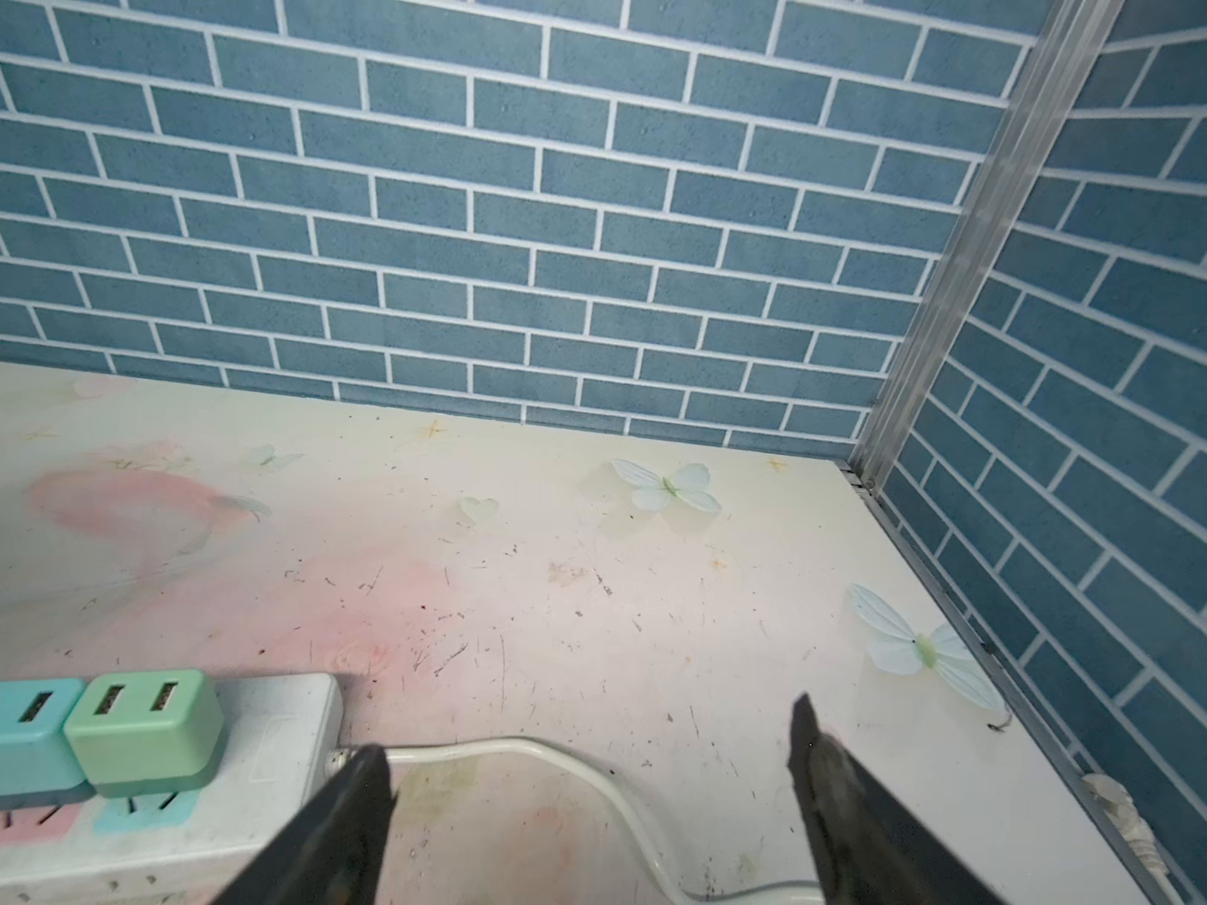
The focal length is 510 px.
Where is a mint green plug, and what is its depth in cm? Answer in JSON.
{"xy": [146, 733], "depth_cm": 19.3}
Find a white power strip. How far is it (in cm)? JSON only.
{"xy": [101, 850], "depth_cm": 19.9}
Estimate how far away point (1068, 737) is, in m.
0.386
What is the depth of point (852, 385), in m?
0.600
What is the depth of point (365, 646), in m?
0.323
